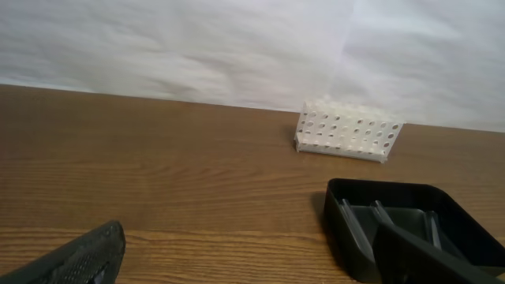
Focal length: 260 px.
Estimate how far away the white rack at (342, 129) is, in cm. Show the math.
Physical span: about 18.9 cm
Edge pixels: (298, 123), (396, 137)
Span in the image = sqrt((396 - 298)^2 + (137 - 123)^2) = 99 px
Depth = focal length * physical span / span in the image = 260 * 18.9 / 99 = 49.6 cm
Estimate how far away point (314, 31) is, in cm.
56.2
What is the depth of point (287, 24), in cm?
55.0
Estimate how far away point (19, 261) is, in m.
0.246
